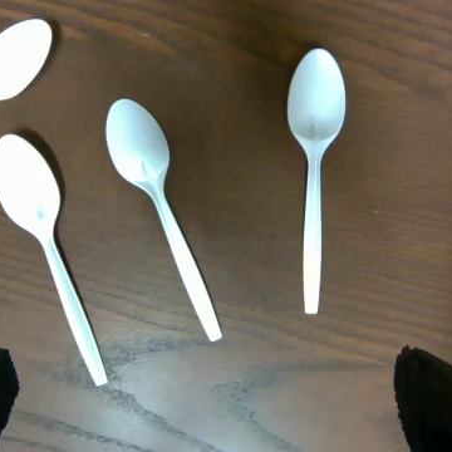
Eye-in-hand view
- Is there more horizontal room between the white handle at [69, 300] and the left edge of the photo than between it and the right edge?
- No.
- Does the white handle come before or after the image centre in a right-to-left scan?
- After.
